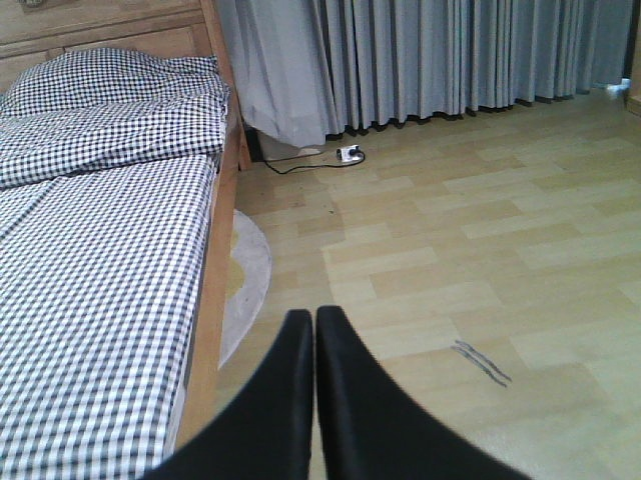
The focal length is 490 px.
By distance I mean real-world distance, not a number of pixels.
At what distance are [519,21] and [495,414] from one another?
2190 millimetres

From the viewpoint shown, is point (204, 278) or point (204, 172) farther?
point (204, 172)

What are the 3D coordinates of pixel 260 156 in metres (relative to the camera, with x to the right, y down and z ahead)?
(-0.258, -0.338, 2.684)

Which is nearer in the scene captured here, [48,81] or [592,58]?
[48,81]

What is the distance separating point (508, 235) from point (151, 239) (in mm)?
1243

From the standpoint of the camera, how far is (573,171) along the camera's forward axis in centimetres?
209.5

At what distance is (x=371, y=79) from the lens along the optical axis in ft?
8.767

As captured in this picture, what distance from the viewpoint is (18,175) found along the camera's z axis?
1.508 m

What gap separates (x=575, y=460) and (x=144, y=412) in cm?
88.2

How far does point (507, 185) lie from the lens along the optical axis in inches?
81.91

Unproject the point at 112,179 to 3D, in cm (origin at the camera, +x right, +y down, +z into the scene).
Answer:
(-56.7, -11.4, 144.6)

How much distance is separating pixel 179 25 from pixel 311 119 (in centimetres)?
75.8

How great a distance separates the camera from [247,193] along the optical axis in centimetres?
236.5

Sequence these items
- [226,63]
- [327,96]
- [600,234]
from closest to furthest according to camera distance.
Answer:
1. [600,234]
2. [226,63]
3. [327,96]

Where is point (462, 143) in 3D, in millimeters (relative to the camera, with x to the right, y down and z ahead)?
(773, -380, 2510)

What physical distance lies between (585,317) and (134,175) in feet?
4.358

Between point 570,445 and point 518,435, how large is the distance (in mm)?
103

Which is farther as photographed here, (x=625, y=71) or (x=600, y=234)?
(x=625, y=71)

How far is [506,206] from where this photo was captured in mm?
1937

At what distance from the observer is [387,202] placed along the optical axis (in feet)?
6.884

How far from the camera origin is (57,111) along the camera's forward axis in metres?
1.986

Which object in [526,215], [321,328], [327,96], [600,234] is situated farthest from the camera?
[327,96]

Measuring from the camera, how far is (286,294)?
1652 millimetres
